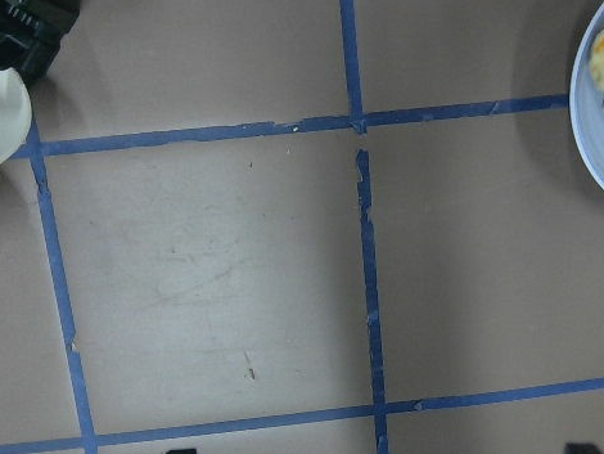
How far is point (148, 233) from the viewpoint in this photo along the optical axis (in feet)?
1.52

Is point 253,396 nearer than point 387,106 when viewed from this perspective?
No

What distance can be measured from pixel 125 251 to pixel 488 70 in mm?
310

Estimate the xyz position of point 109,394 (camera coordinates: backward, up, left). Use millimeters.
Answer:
(-487, -136, 156)

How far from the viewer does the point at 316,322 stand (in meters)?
0.48

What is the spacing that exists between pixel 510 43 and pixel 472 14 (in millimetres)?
36

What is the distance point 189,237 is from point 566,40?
0.32m

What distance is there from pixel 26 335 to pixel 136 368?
8.9cm

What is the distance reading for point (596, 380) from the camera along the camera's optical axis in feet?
1.63

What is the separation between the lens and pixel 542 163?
46.2 cm

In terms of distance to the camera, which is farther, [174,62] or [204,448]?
[204,448]

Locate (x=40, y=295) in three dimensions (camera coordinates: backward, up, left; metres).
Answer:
(-0.471, -0.053, 0.203)

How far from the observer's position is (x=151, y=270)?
469 millimetres

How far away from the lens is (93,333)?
1.566ft

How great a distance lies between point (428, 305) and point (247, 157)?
7.36 inches

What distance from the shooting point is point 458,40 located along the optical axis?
443 mm

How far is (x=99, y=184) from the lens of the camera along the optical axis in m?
0.46

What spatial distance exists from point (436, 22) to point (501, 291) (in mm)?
217

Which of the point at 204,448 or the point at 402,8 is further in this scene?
the point at 204,448

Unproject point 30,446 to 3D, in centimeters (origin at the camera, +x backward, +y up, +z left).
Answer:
(-49.4, -18.1, 22.3)

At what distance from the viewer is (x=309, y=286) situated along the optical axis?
47.5cm
